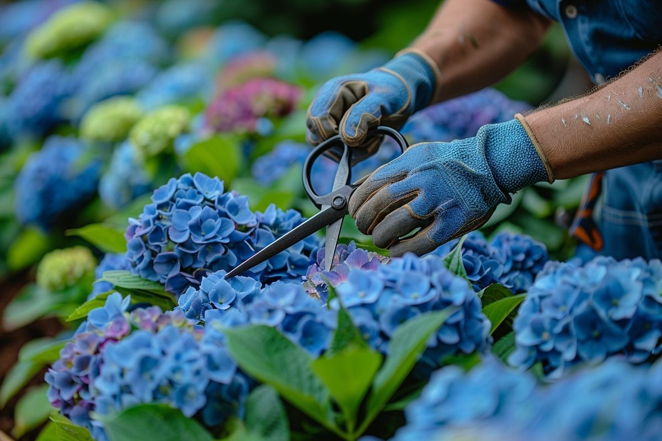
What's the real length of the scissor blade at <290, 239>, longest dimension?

approximately 12.7 cm

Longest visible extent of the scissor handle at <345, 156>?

approximately 10.0 cm

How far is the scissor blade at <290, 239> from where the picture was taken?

approximately 90.0 cm

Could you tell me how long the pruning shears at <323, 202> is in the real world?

approximately 19.8 cm

